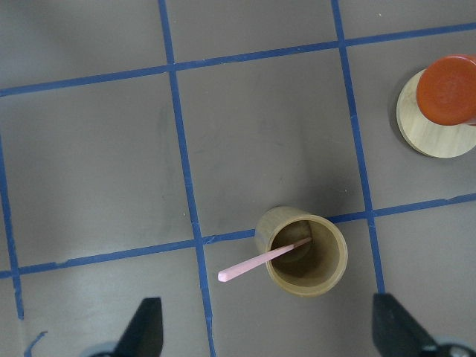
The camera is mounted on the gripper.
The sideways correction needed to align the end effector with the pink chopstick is 13 millimeters left.
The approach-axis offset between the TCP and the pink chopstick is 111 millimeters.
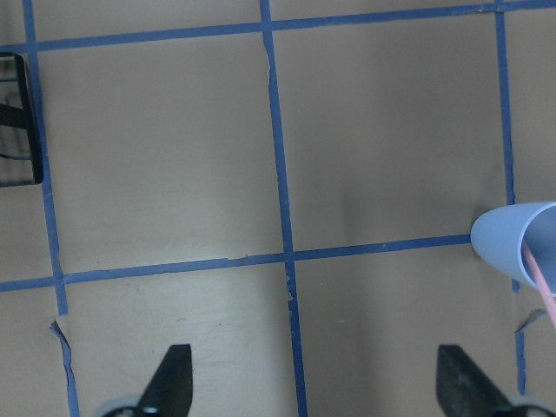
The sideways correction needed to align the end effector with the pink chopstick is 209 millimeters right.
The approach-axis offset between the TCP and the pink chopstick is 175 millimeters.
